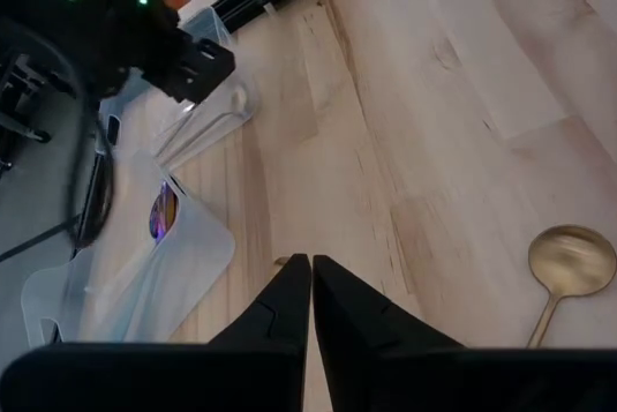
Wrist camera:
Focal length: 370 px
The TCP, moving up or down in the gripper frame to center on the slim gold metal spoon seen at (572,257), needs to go 1.6 inches down.
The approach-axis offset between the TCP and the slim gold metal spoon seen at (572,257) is 3.5 inches.
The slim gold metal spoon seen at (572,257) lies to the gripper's right.
